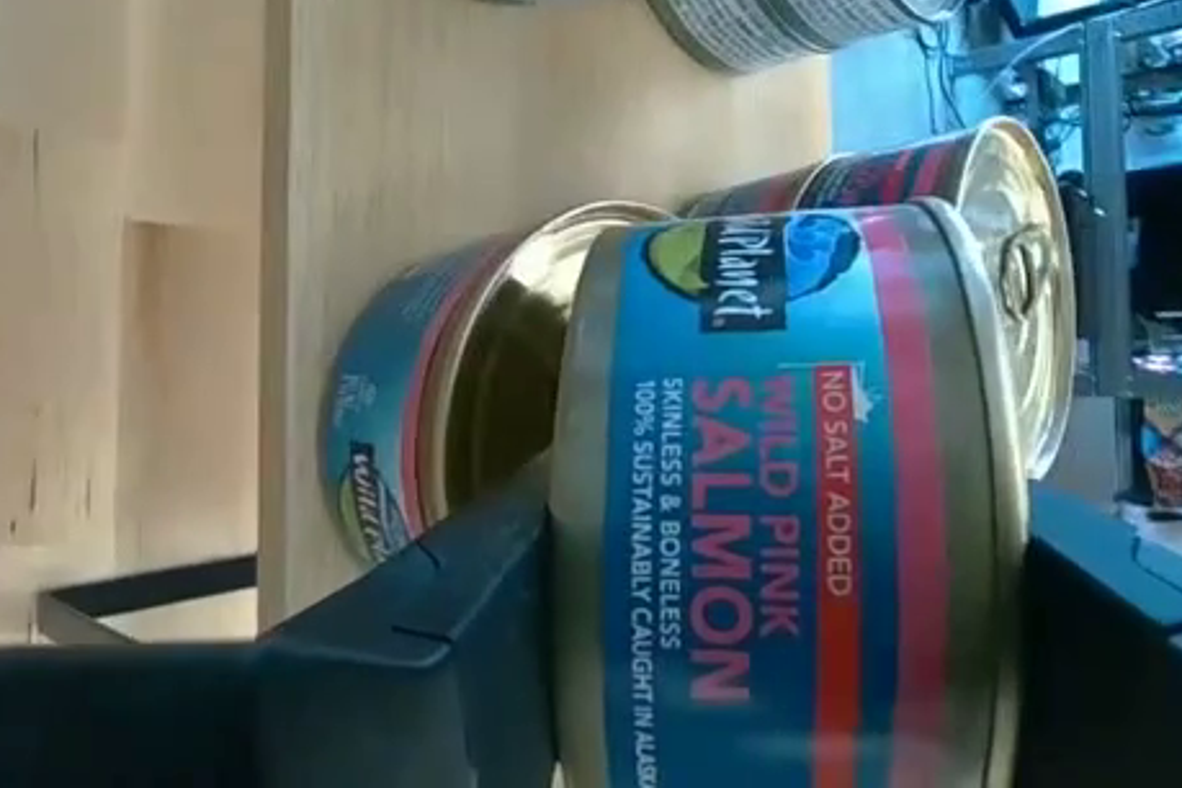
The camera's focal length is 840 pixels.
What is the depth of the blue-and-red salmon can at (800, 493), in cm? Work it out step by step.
Real size ≈ 4.5 cm
Endpoints: (549, 493), (1028, 493)
Size in the image = 1028 - 549 = 479 px
Depth = focal length * real size / size in the image = 840 * 4.5 / 479 = 7.9 cm
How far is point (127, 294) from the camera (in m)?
0.255
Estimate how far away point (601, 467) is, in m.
0.079
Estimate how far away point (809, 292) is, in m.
0.086
